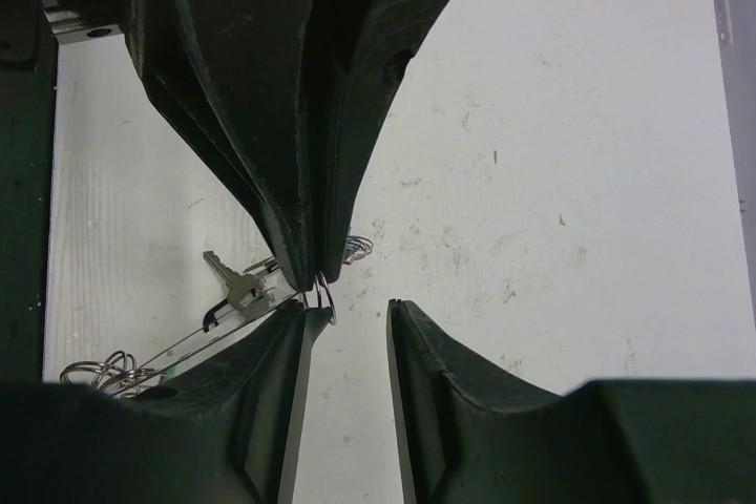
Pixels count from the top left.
fingers to the silver key at (244, 286) forward along the approach axis:
10.6 cm
the silver key at (244, 286) lateral position vs fingertips:
7.6 cm to the left
